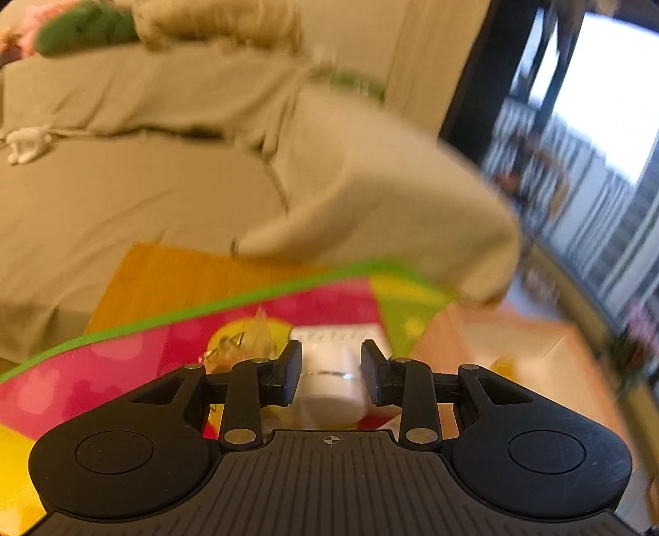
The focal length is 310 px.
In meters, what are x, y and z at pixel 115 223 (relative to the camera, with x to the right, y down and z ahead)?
(-0.347, -0.080, 0.403)

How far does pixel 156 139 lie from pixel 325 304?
2.267 ft

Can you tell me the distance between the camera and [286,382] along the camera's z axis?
9.8cm

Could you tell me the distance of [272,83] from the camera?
2.348 feet

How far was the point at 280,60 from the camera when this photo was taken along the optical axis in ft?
2.273

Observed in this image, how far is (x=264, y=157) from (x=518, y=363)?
0.721 meters

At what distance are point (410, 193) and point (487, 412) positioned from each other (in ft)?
0.879

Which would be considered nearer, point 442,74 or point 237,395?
point 237,395

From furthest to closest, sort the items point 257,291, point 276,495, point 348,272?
point 348,272 > point 257,291 > point 276,495

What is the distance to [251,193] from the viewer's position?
0.583m

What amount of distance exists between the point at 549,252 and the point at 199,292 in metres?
2.515

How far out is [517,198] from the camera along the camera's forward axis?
2.030 m

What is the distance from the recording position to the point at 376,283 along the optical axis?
0.349 m

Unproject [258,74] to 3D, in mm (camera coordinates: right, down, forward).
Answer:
(-200, -536, 697)

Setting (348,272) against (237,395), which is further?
(348,272)

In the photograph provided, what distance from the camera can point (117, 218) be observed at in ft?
1.357

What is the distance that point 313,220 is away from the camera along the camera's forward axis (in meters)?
0.298

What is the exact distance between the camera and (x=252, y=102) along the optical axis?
0.729 meters

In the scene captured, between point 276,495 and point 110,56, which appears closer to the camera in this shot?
point 276,495

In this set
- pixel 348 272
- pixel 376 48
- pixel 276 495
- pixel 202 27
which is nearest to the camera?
pixel 276 495

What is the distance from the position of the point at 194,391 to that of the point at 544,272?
8.455ft

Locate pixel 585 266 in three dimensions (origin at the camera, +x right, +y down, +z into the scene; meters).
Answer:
(2.017, -0.053, 1.862)

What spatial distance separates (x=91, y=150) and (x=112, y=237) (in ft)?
1.300
